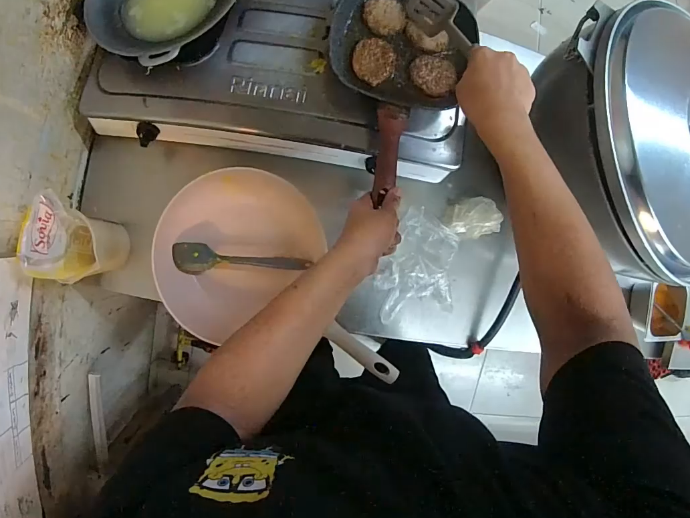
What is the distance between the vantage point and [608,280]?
1.158ft

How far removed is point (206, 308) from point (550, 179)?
625 mm

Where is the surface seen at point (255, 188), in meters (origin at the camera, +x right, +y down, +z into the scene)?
(-0.166, -0.129, 0.741)

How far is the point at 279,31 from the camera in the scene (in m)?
0.64

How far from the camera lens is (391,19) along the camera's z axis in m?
0.61

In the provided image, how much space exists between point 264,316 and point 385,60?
17.38 inches

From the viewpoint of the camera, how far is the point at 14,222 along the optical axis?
51.4cm

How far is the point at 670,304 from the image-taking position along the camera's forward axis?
2.705 feet

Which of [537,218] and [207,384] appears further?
[207,384]

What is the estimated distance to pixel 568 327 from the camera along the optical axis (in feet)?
1.20

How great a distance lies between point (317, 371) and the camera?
0.57 m

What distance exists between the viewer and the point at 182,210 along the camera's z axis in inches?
27.48

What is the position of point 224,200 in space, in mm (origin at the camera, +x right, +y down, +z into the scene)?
(-228, -110, 751)

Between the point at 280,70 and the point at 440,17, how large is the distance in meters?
0.28

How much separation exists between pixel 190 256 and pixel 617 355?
659 mm

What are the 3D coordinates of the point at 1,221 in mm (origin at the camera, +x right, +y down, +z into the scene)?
(-538, -58, 476)

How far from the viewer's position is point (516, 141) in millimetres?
393

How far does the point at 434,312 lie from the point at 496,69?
1.644ft

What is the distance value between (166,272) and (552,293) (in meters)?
0.63
